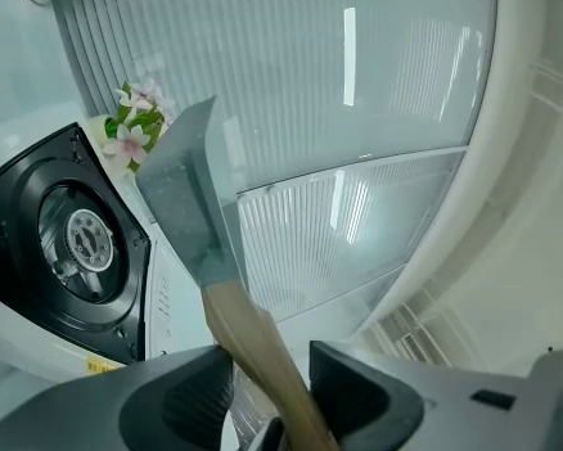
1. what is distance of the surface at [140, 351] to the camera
That's 16.1 cm.
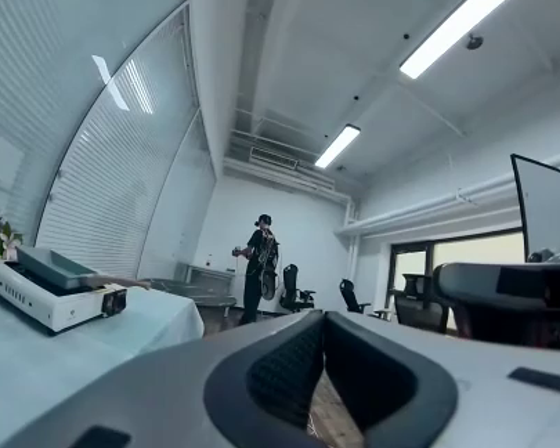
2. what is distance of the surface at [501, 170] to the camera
That's 146.0 cm.
